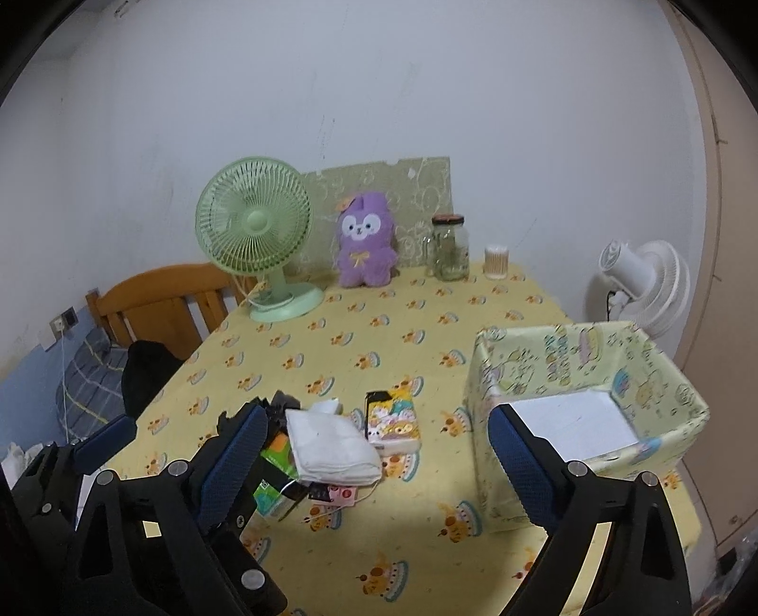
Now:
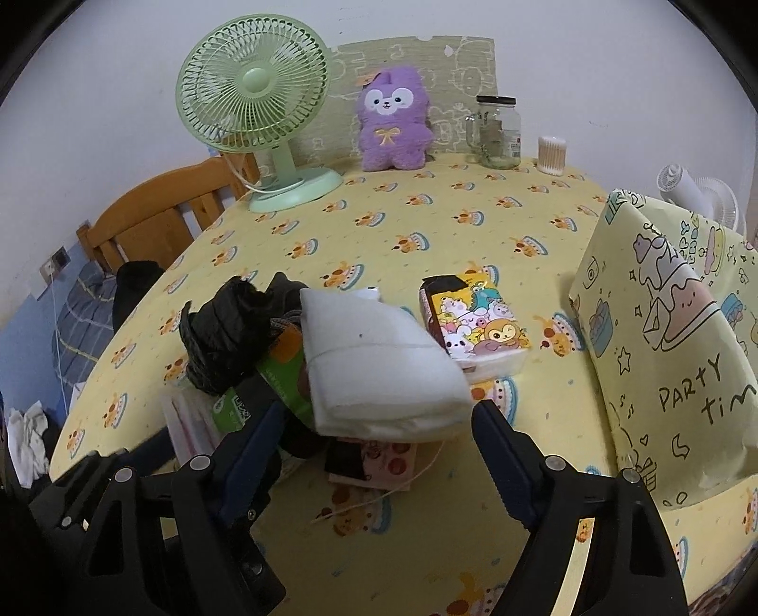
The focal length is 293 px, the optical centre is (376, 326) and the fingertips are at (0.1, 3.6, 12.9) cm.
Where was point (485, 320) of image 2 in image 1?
[395, 421]
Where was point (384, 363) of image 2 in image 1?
[329, 446]
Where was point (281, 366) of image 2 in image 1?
[277, 453]
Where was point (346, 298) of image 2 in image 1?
[310, 414]
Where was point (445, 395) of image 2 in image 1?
[362, 462]
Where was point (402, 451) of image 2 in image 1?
[348, 487]
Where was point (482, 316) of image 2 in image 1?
[394, 418]
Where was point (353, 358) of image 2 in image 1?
[313, 444]
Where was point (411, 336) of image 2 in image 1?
[345, 432]
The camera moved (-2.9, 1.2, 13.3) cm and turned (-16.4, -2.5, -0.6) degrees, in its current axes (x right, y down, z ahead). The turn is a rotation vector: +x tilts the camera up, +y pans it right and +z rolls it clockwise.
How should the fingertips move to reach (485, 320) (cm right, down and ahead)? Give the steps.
Same point in image 1: (395, 421)
Lens distortion: small
Without the rotation = (395, 421) rotated by (16.4, 2.5, 0.6) degrees = (406, 334)
Disparity in x = 406 - 485 = -79 px
Pixels from centre = 406 - 376 = 30 px
Depth = (focal length * move right - pixels from centre * move ahead) / disparity = (293 * (-2.9) - 30 * 13.3) / (-79) = (-849.7 - 399) / (-79) = -1248.7 / (-79) = 15.8 cm
Right of the camera: about 6.2 cm
Down from the camera: about -0.3 cm
From the fingertips = (right, down, depth) - fingertips = (6.2, -0.3, 15.8) - (0.1, 3.6, 12.9) = (6.1, -3.9, 2.9) cm
If I closed now, would that point be between the fingertips? no
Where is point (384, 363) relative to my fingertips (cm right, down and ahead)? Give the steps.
Same point in image 1: (329, 446)
Lens distortion: too large to triangulate
Depth: about 12.2 cm
Right of the camera = (x - centre x) * depth / focal length = (384 - 376) * 12.2 / 293 = 0.3 cm
Down from the camera = (y - centre y) * depth / focal length = (363 - 326) * 12.2 / 293 = 1.5 cm
From the fingertips = (right, down, depth) - fingertips = (0.3, 1.5, 12.2) - (0.1, 3.6, 12.9) = (0.2, -2.1, -0.7) cm
If I closed now, would that point be between the fingertips? no
